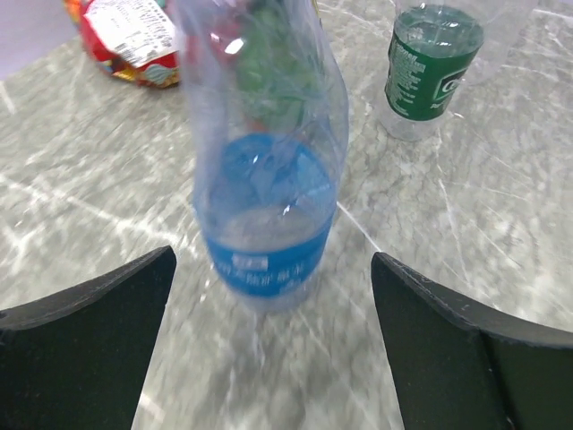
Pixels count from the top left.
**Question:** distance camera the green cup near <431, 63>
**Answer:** 23.6 cm or so.

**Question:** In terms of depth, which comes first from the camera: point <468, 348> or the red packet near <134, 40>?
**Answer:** Pretty sure it's point <468, 348>.

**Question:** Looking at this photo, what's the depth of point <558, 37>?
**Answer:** Point <558, 37> sits about 38.7 cm away.

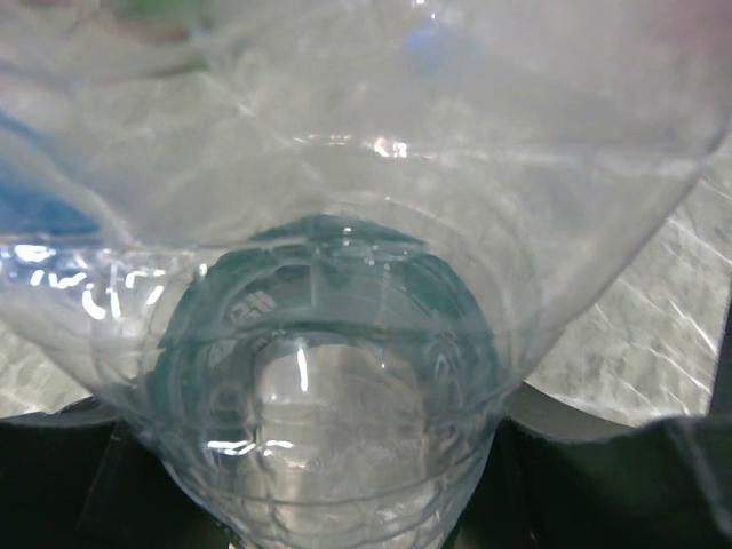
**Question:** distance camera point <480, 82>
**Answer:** 29.7 cm or so.

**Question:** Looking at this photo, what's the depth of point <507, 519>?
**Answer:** Point <507, 519> sits about 7.8 cm away.

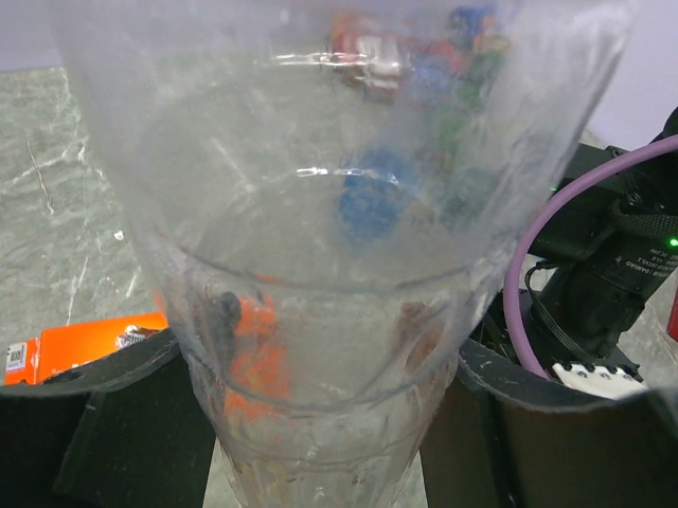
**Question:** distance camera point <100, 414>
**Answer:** 6.5 cm or so.

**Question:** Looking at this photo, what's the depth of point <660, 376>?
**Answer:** Point <660, 376> sits about 46.9 cm away.

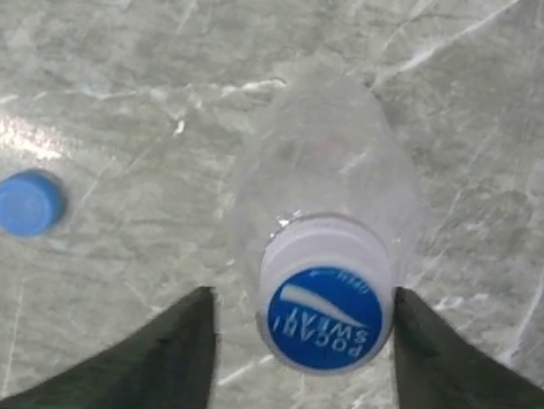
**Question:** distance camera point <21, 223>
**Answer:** 34.1 cm or so.

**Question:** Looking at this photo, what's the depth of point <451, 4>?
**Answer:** Point <451, 4> sits about 31.4 cm away.

